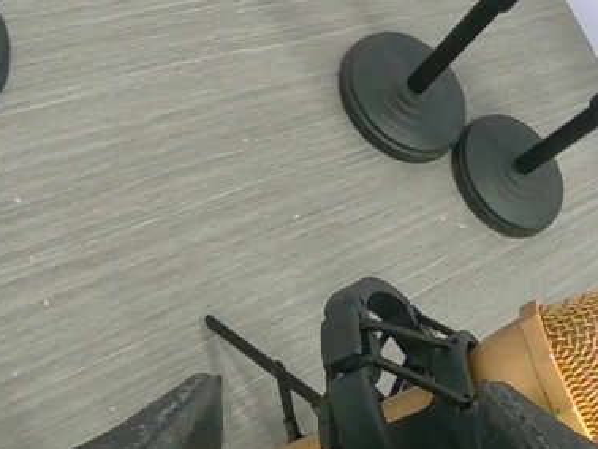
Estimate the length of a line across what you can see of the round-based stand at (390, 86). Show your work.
Actual size: about 10.7 cm
Endpoints: (353, 46), (448, 148)
Size in pixels = sqrt((448 - 353)^2 + (148 - 46)^2) = 139 px
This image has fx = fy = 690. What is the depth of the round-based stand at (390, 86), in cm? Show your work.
Distance from the camera = focal length * actual size / size in pixels = 690 * 10.7 / 139 = 53.1 cm
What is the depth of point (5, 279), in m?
0.377
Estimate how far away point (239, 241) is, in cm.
45.1
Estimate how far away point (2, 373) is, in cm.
36.2
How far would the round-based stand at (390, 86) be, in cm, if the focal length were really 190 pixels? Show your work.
Distance from the camera = focal length * actual size / size in pixels = 190 * 10.7 / 139 = 14.6 cm
